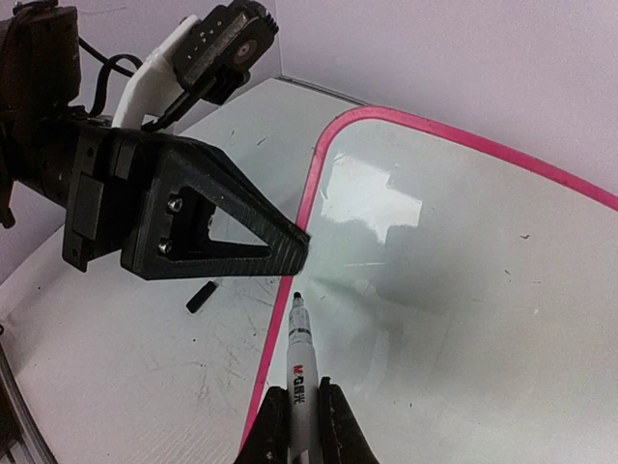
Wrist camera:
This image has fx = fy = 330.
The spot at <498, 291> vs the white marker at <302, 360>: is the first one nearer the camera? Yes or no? No
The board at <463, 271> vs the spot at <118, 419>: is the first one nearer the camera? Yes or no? Yes
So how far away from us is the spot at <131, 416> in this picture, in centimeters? 27.9
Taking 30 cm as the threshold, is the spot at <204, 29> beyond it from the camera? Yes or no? No
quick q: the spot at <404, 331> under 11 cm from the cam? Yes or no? No
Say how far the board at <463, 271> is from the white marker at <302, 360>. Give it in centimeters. 7.7
